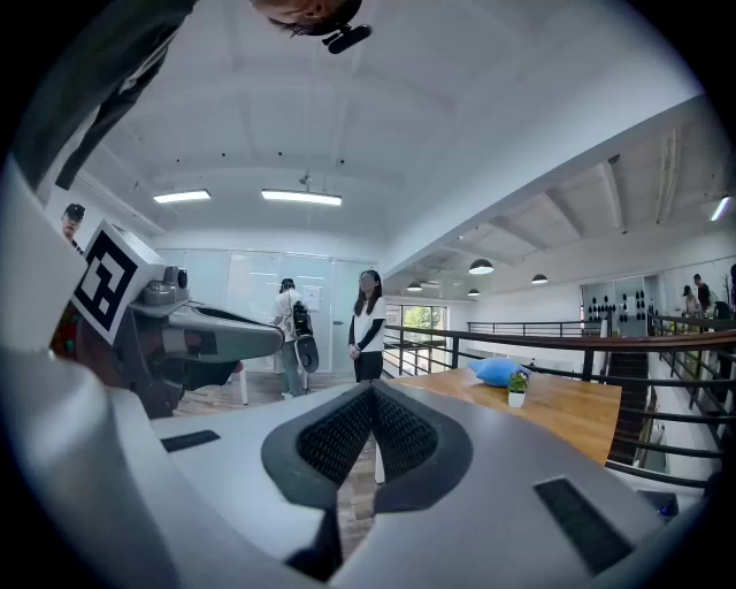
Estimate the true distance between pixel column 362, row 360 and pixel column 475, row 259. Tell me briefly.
Just about 20.5 feet.
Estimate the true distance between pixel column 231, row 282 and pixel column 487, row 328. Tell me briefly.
Just about 29.7 feet.
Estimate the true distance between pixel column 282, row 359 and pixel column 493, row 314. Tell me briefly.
Just about 25.4 feet.
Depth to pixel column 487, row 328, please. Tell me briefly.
22.2 feet, roughly.
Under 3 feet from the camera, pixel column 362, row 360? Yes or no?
no
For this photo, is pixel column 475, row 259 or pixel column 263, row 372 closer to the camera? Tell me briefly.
Pixel column 263, row 372 sits closer.
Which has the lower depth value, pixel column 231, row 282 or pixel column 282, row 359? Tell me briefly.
Pixel column 282, row 359, it seems.
